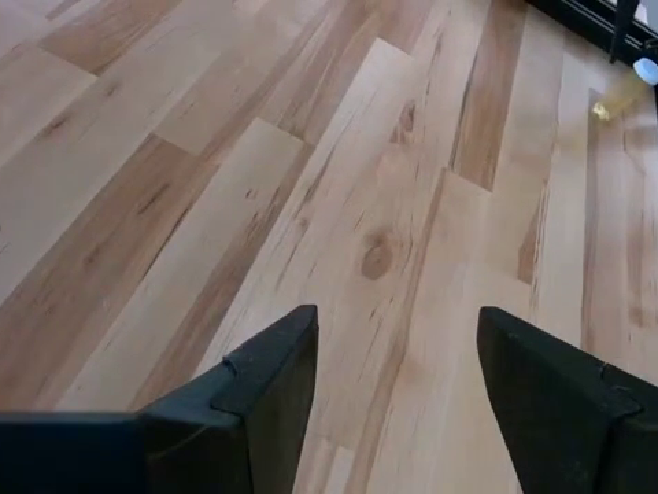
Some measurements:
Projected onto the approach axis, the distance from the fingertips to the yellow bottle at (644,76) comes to 33.3 cm.
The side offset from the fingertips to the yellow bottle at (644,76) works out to 24.1 cm to the right.
